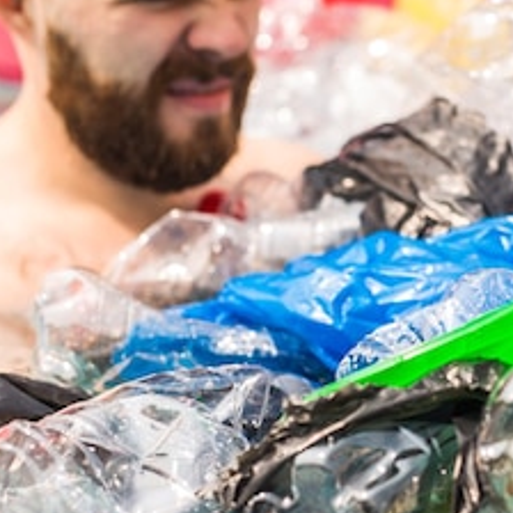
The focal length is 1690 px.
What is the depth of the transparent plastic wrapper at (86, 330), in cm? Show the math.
Endpoints: (108, 282), (49, 379)
Physical size ~ 16.8 cm
Size in pixels = sqrt((108 - 49)**2 + (379 - 282)**2) = 114 px
Distance = focal length * physical size / size in pixels = 1690 * 16.8 / 114 = 249.1 cm
